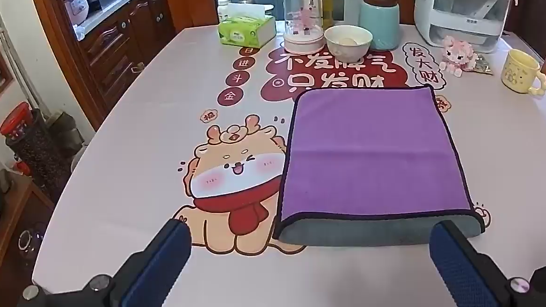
[request] To push the teal canister away from the yellow mug, which side of the teal canister does my hand go on, right or left, from the camera's view?
[reply] right
[request] Which direction, left or right in the image, do you nudge the teal canister to move it farther from the yellow mug?
[reply] left
[request] If you wanted to hide one of these under the other, which would go on top, the white bowl at pixel (349, 42) or the purple towel at pixel (372, 163)?
[reply] the purple towel
[request] Sweeping your eyes across from the left edge, would the plush toy be seen after or before the midpoint?
[reply] after
[request] Would making a life-size cutout of the purple towel at pixel (372, 163) as large as the teal canister really is require scaling it down?
[reply] yes
